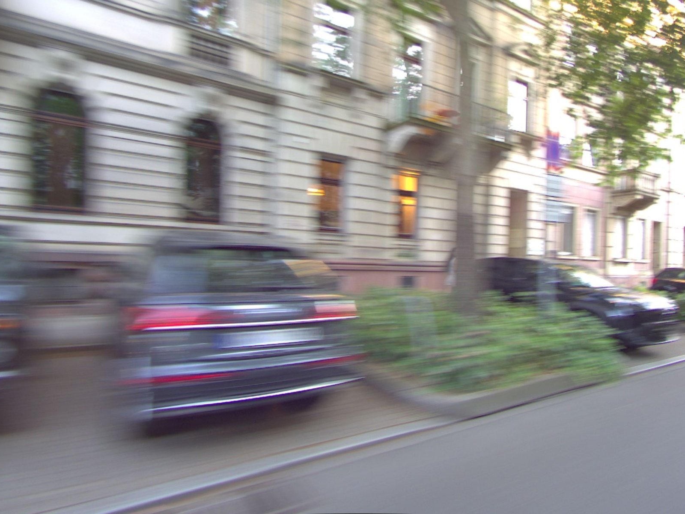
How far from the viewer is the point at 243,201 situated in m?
9.57

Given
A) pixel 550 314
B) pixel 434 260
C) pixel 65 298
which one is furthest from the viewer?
pixel 434 260

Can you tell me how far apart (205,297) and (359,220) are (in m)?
8.19

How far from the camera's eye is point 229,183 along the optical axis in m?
9.51

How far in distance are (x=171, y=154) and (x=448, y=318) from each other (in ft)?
21.6

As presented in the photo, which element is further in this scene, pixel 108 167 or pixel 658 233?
pixel 658 233

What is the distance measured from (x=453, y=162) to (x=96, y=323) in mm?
6220

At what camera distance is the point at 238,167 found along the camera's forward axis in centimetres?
956

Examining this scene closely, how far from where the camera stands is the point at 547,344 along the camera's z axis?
16.4 ft

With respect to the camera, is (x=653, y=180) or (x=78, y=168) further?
(x=653, y=180)

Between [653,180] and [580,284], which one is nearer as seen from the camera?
[580,284]

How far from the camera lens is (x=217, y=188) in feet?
32.4

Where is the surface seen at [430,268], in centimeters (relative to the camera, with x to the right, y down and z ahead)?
(264, 32, 1243)

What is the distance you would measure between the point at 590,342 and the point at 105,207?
8.56 m

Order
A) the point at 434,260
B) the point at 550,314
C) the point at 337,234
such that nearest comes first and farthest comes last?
the point at 550,314
the point at 337,234
the point at 434,260

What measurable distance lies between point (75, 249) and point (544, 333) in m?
8.09

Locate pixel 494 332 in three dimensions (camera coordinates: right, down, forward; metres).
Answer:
(1.70, 0.81, 4.63)

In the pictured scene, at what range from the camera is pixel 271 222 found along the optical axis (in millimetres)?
9970

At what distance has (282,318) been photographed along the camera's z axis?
125 inches

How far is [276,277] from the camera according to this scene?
11.3ft

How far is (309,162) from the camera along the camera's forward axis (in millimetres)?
10285

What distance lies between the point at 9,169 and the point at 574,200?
17.7 m

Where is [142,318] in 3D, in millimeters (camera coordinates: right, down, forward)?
(-1361, 400, 2949)
